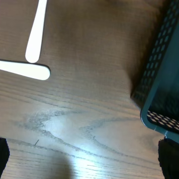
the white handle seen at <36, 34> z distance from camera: 25 cm
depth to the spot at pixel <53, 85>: 27 cm
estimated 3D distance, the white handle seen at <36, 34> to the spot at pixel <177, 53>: 24 cm
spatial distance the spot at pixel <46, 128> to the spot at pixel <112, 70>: 15 cm
